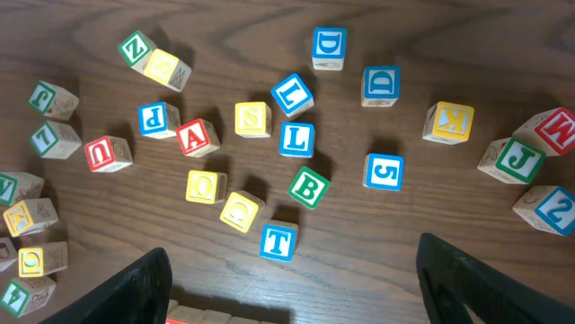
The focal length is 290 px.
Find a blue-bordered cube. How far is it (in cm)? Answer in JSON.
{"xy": [382, 76], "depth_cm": 26.2}
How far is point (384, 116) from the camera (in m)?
0.288
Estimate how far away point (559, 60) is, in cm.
26.7
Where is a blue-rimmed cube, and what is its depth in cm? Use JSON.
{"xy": [330, 36], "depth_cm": 27.1}
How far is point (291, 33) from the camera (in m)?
0.309
